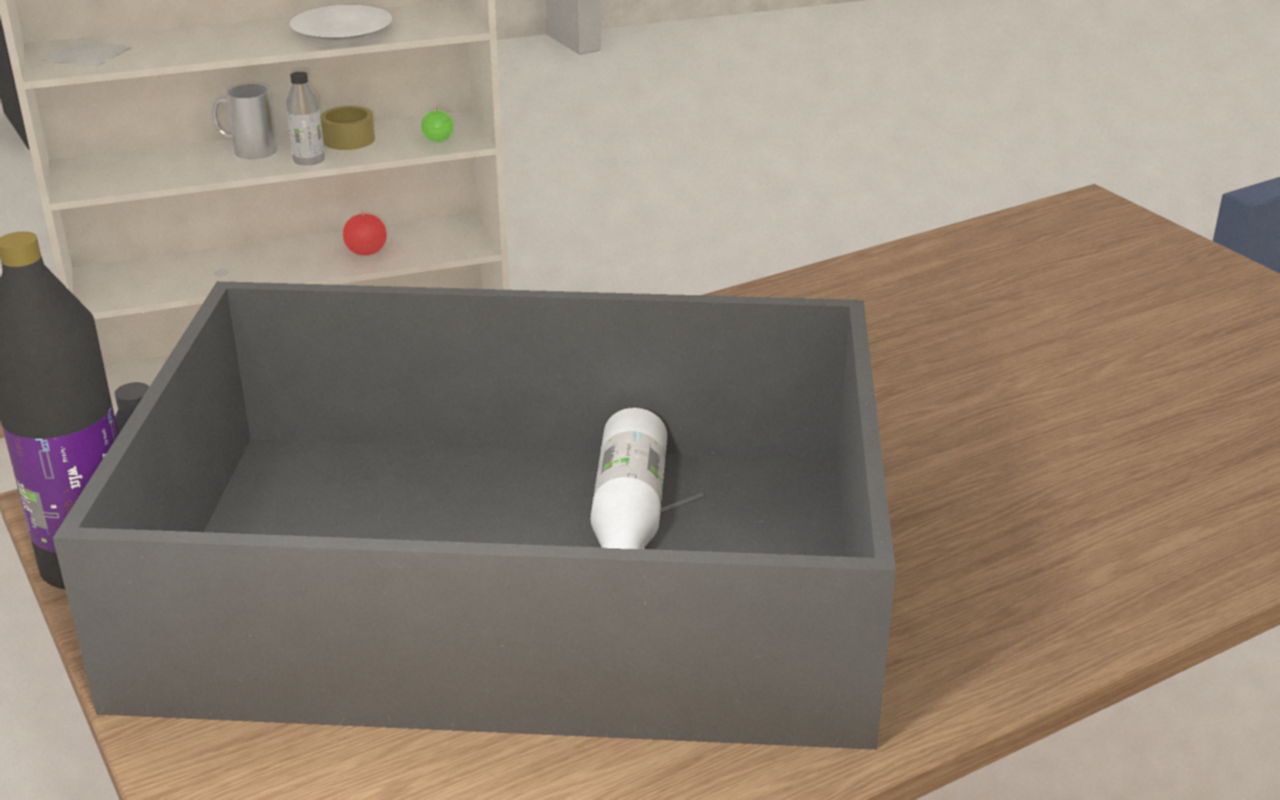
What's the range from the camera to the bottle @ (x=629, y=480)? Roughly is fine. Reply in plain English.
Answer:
Roughly 1.4 meters from the viewpoint.
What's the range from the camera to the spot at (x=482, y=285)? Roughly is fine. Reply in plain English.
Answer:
Roughly 3.2 meters from the viewpoint.
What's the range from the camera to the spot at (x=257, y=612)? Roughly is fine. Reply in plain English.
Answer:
Roughly 1.2 meters from the viewpoint.
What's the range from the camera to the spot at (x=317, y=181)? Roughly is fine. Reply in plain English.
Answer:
Roughly 3.0 meters from the viewpoint.
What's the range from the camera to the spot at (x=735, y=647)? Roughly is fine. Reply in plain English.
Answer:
Roughly 1.1 meters from the viewpoint.
